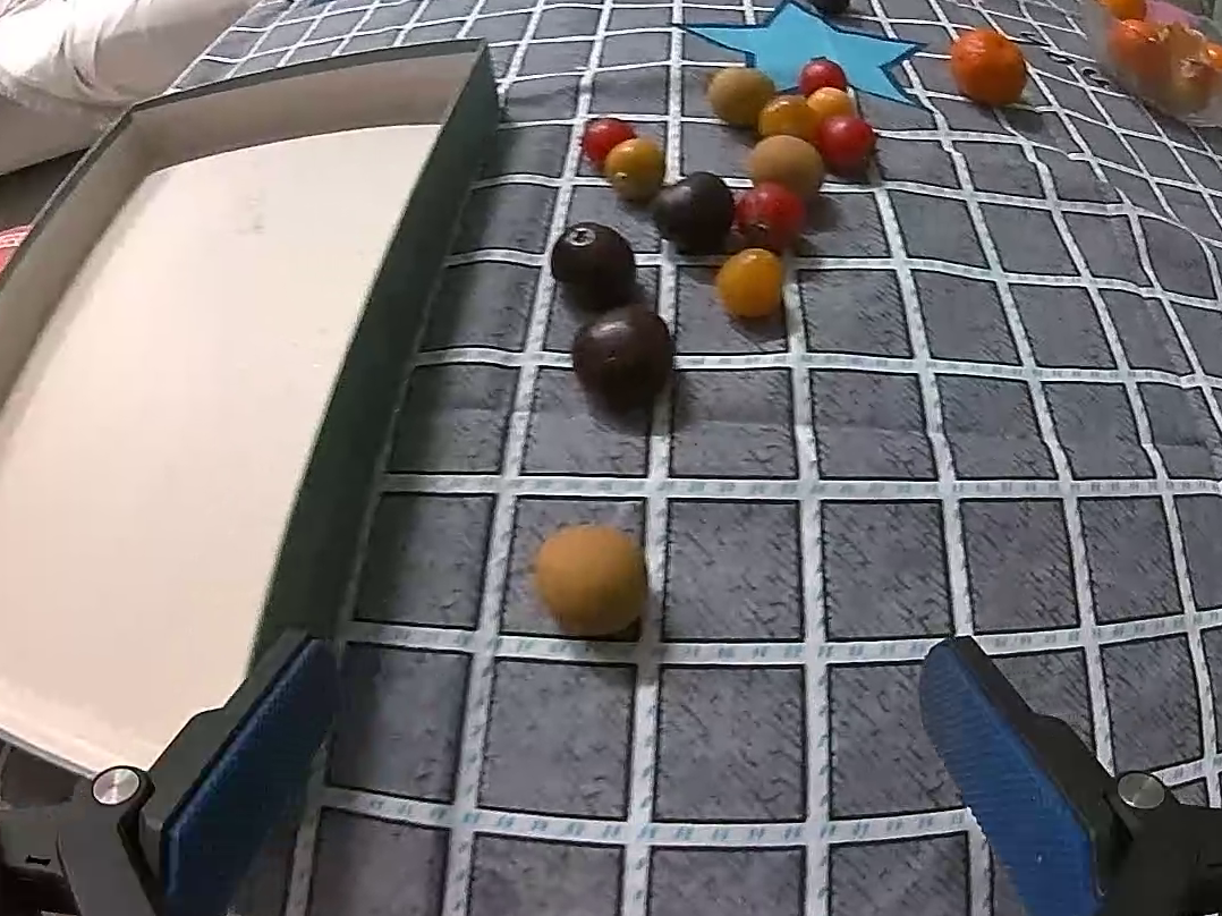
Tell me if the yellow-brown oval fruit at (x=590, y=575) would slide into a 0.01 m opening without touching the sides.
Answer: No
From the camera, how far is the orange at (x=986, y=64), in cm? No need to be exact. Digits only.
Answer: 26
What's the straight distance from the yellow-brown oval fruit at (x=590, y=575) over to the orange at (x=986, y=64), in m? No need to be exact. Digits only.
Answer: 0.29
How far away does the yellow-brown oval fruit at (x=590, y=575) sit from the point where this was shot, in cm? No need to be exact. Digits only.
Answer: 15
